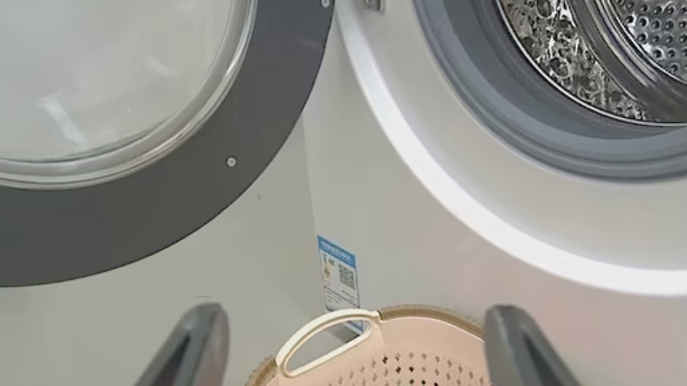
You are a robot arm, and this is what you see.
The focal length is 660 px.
Which is at a greater distance from the camera, the spot at 502,221 or the spot at 658,314? -> the spot at 502,221
What's the camera's distance to the spot at 176,75? No need to be exact. -> 49 centimeters
Need to know the nearer one: the spot at 71,115 or the spot at 237,212. -> the spot at 71,115
So how far away from us is the spot at 488,200 in this picture? No need to be exact. -> 56 centimeters
What is the distance between the camera and the spot at 243,239? No need to be exact. -> 107 centimeters
